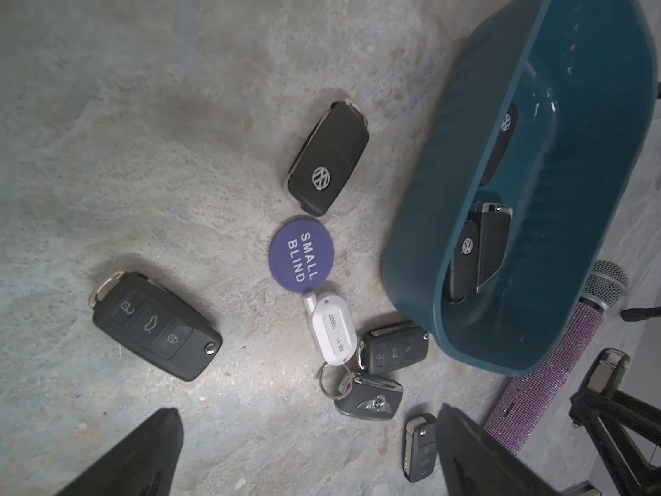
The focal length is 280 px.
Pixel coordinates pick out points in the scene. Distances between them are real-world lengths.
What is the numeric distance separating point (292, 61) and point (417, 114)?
0.327 ft

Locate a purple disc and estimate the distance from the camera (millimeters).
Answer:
[302, 256], 183 millimeters

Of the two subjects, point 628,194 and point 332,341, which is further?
point 628,194

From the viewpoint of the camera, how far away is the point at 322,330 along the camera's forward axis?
19.1 cm

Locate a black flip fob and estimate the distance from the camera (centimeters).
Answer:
[155,320], 13.6 centimeters

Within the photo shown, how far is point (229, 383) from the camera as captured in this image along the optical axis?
6.94 inches

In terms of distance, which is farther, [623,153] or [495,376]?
[495,376]

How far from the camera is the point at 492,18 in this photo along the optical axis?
0.202 m

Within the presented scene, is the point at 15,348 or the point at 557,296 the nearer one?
the point at 15,348

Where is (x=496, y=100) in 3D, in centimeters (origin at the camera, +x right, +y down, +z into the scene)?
(9.3, -7.8, 16.7)

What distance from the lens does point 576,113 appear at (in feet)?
0.895

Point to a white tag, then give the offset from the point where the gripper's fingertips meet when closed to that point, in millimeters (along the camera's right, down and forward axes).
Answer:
[332,332], offset (7, 2, 102)

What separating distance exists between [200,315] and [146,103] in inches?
4.19

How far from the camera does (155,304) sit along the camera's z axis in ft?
0.444

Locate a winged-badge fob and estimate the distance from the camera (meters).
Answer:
(371,397), 0.216 meters

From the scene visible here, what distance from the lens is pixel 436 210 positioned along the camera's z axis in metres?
0.180

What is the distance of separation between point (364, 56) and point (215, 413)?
0.785 feet

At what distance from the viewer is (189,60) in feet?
0.458

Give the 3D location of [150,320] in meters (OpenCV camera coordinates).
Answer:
(-0.092, 0.035, 0.135)

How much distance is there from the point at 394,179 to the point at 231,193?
12.1cm

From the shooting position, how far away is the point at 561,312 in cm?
24.4
